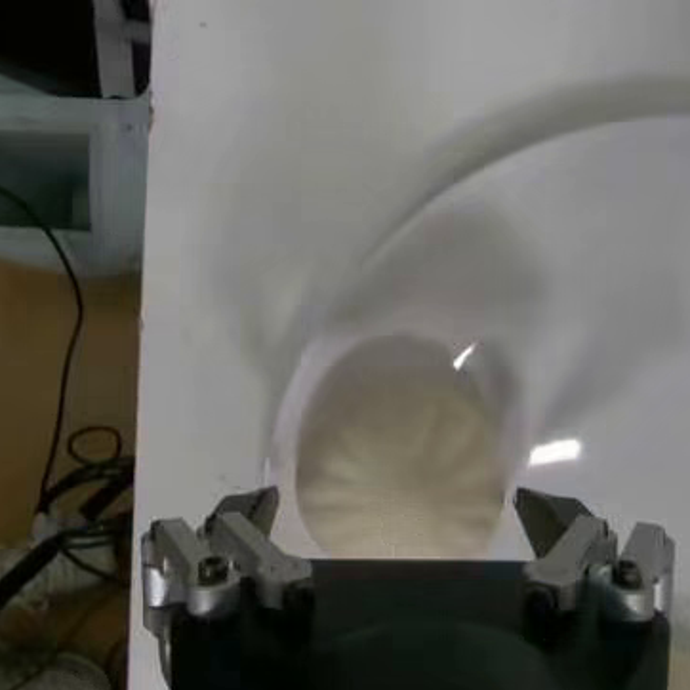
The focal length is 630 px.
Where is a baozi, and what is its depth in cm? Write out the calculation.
Pixel: (401, 467)
Edges: (300, 446), (498, 446)
Size in pixels = 498 - 300 = 198 px
True size: about 7.2 cm
Distance = focal length * true size / size in pixels = 630 * 7.2 / 198 = 22.9 cm
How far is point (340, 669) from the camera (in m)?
0.12
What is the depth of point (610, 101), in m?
0.25
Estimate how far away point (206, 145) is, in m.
0.27
